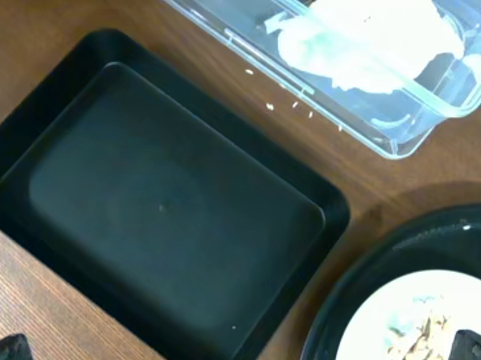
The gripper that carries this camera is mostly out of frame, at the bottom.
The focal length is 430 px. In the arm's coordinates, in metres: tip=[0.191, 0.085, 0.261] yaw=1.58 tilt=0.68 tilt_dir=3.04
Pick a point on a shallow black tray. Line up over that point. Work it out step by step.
Shallow black tray: pixel (121, 176)
Going straight down, the gripper lands at: (213, 315)
Offset right in the image: about -0.084 m
Offset up in the image: about 0.119 m
Image right, in the arm's axes = (cos(yaw), sin(yaw)) = (cos(1.58), sin(1.58)) = (-0.009, 1.000)
Image up, in the arm's axes = (-sin(yaw), cos(yaw)) = (-1.000, -0.009)
Move = offset right * image right + offset up * image up = -0.084 * (-0.009, 1.000) + 0.119 * (-1.000, -0.009) = (-0.118, -0.085) m
New position = tip + move = (0.191, 0.085) + (-0.118, -0.085) = (0.073, 0.000) m
Distance to move = sqrt((-0.118)^2 + (-0.085)^2) = 0.145 m
Already lined up (within 0.02 m)? 0.145 >= 0.02, so no
